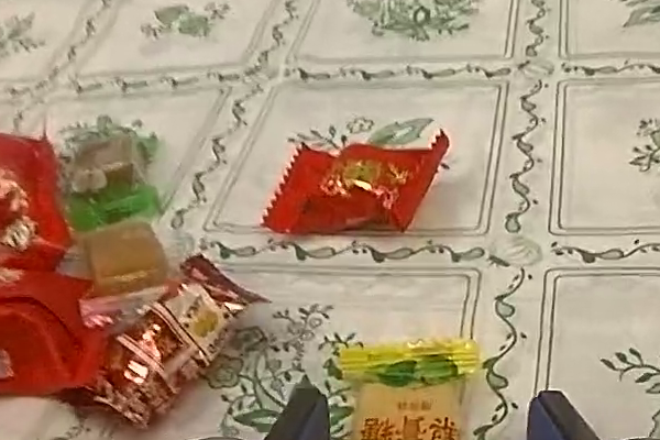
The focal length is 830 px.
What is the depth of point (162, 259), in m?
0.216
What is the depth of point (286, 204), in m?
0.230
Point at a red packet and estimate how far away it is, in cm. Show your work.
Location: (363, 188)
Endpoints: (352, 143), (360, 230)
Apparent size = √((360 - 352)² + (230 - 143)²) = 87 px
Physical size ≈ 2.4 cm
Distance = focal length · physical size / apparent size = 830 · 2.4 / 87 = 22.9 cm
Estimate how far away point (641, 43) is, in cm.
28.2
